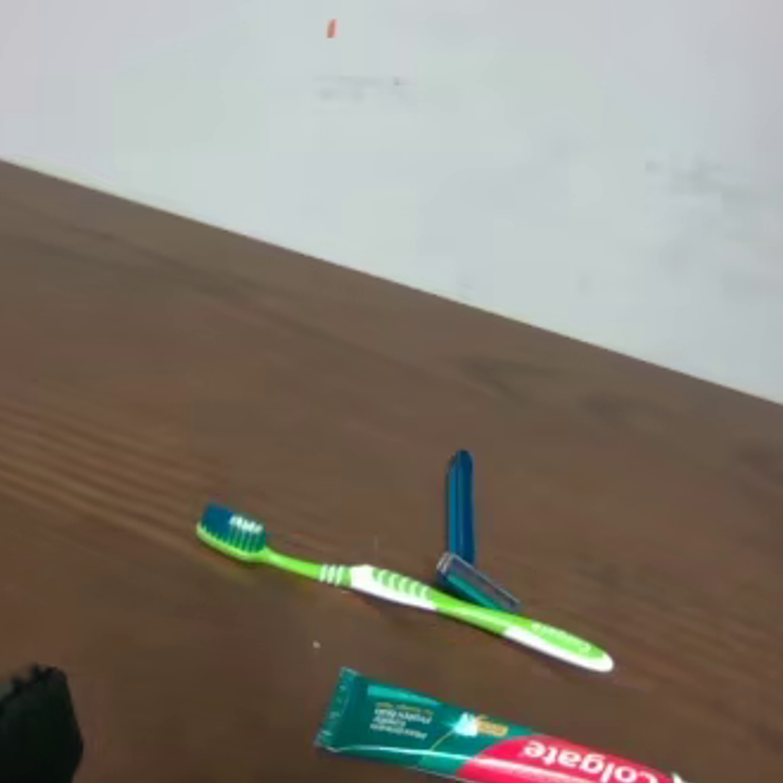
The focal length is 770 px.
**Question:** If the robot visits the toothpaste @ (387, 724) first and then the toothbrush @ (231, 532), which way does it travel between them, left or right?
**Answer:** left

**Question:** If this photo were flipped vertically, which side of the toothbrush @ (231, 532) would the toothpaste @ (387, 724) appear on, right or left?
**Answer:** right

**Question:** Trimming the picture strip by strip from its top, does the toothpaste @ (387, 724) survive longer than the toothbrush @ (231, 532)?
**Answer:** yes

